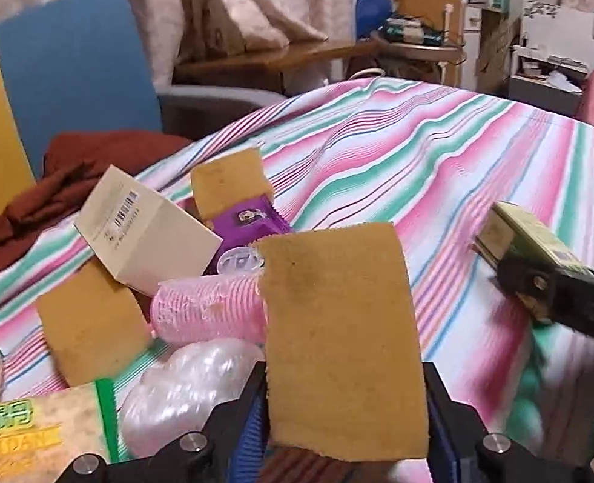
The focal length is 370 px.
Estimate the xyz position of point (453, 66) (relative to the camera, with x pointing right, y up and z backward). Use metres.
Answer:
(0.817, 0.975, -1.748)

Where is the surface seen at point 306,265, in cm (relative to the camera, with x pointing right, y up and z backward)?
(0.3, -0.7, -10.6)

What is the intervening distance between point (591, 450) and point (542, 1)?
9.704 ft

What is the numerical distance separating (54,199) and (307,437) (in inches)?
13.38

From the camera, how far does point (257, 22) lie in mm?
990

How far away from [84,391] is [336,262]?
0.137 m

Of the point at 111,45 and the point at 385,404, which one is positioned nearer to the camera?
the point at 385,404

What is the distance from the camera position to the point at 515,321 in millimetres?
165

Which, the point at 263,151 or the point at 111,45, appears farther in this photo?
the point at 111,45

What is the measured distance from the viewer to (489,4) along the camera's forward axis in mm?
1971

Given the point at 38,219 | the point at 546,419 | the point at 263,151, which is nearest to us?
the point at 546,419

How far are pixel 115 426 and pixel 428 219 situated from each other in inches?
9.14

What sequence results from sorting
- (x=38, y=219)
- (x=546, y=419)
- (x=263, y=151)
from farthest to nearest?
(x=263, y=151)
(x=38, y=219)
(x=546, y=419)

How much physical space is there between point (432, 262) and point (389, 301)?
131 mm

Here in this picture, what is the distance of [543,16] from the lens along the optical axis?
1816 millimetres

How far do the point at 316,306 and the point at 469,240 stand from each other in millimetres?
164

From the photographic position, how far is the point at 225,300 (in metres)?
0.166

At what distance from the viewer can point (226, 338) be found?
0.151 meters

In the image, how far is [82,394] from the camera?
14.5 centimetres

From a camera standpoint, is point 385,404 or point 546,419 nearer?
point 385,404

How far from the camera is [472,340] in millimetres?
161

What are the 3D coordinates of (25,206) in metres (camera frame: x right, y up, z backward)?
(-0.265, 0.039, -0.290)

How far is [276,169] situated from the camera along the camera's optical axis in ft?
1.155
